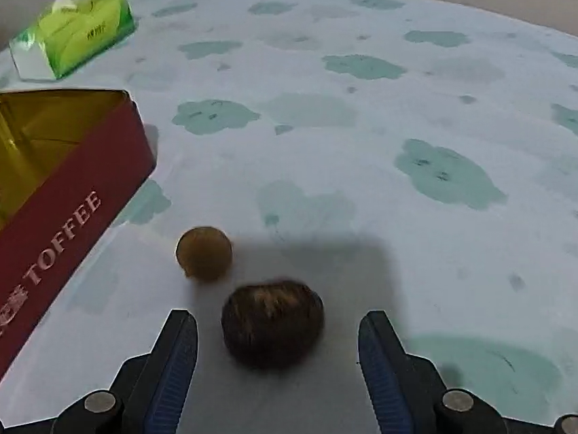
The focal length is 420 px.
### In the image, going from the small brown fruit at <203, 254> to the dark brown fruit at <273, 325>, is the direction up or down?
Down.

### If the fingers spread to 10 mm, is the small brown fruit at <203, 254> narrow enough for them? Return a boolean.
False

